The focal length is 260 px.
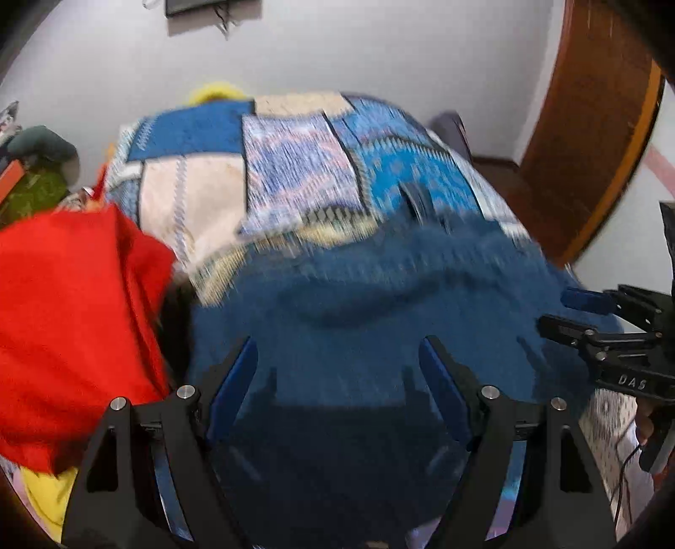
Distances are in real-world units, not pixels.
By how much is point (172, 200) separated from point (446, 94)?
149.2 cm

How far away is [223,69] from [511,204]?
1719mm

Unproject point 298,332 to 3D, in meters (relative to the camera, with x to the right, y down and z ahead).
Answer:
(-0.026, 0.040, 0.167)

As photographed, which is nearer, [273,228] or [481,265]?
[481,265]

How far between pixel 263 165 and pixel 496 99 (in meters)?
1.692

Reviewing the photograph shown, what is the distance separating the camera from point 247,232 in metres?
0.280

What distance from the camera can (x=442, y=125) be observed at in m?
1.130

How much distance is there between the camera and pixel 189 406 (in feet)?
0.201

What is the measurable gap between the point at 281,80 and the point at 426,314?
1189 millimetres

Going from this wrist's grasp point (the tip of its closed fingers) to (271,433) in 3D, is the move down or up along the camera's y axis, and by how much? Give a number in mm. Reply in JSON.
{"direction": "down", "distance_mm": 56}

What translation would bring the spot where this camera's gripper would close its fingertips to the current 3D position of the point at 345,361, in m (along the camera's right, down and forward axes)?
(0.005, 0.021, 0.026)

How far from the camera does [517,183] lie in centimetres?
150.8

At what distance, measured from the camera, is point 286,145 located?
401 mm

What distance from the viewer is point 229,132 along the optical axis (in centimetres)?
37.3

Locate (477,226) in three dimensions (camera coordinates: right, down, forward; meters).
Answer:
(0.172, -0.057, 0.284)

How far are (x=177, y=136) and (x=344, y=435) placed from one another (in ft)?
1.504

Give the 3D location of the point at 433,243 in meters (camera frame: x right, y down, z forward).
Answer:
(0.077, -0.023, 0.197)

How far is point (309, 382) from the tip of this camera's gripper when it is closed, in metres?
0.038

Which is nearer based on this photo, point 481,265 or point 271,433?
point 271,433

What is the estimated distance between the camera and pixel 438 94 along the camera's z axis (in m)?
1.115

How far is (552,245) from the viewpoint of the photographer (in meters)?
1.113

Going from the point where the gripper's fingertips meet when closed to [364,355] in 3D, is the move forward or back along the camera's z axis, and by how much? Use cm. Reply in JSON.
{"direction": "forward", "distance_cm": 2.9}

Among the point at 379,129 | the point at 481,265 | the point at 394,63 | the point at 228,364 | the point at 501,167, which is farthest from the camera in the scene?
the point at 501,167

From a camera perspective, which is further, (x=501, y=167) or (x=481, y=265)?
(x=501, y=167)

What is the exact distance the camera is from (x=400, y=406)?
13.6 cm

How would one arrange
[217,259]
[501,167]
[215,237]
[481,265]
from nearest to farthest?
[481,265] < [217,259] < [215,237] < [501,167]

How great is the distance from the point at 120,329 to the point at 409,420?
0.169 m
